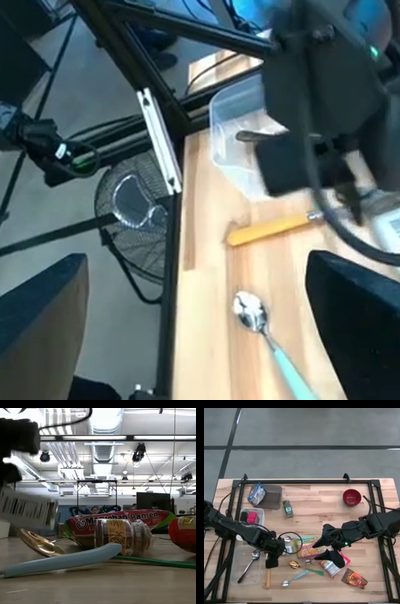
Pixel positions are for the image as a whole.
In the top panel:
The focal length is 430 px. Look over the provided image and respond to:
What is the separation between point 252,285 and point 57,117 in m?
2.606

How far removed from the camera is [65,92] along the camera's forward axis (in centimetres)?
295.4

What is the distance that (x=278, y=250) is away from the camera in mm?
481

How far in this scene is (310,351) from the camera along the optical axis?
403 millimetres

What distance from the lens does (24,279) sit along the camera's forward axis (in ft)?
6.496

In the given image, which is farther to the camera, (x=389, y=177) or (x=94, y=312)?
(x=94, y=312)

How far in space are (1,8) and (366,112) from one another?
352.0 cm

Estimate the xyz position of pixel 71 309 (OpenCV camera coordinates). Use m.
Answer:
(-0.027, 0.023, 0.089)

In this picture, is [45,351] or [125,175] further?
[125,175]

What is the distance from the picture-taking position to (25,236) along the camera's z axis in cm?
219.7

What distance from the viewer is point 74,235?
2001mm

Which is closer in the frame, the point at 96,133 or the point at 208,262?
the point at 208,262

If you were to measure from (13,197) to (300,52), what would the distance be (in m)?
2.552

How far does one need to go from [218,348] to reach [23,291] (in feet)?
1.288

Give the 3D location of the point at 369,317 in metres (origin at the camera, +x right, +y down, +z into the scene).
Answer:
(0.031, 0.022, 0.083)

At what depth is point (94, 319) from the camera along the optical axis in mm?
1630

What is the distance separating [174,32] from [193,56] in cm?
184.3

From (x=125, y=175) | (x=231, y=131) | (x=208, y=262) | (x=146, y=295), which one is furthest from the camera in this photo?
(x=146, y=295)

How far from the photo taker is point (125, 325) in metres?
1.545

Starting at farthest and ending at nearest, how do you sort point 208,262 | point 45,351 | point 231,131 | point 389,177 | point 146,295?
point 146,295 → point 231,131 → point 208,262 → point 389,177 → point 45,351

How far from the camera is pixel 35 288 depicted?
81 mm

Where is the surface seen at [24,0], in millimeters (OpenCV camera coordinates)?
(-1389, -1576, 3299)
